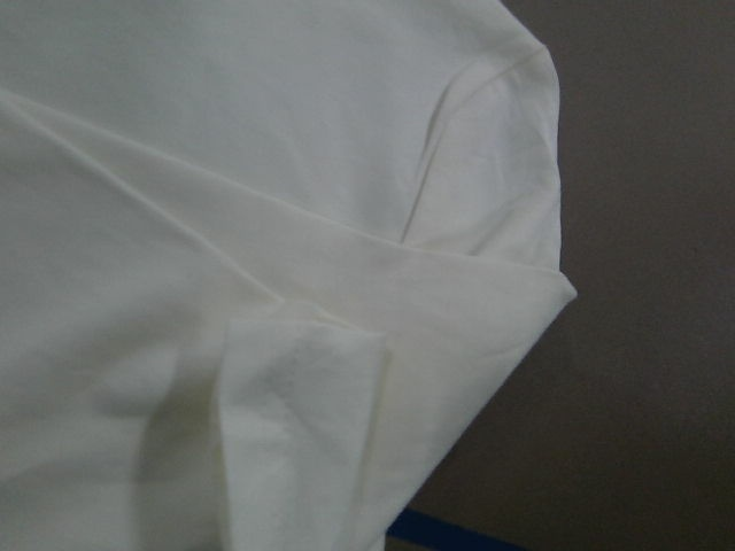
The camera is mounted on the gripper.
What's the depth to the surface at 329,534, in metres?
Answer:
approximately 0.148 metres
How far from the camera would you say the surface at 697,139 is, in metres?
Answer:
approximately 0.278 metres
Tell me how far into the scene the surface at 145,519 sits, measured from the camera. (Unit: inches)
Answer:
approximately 5.7 inches
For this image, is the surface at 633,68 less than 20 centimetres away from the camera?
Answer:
no
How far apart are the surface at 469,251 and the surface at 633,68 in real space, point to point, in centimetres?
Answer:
approximately 14.2 centimetres
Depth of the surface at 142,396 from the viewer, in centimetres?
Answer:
approximately 14.9 centimetres
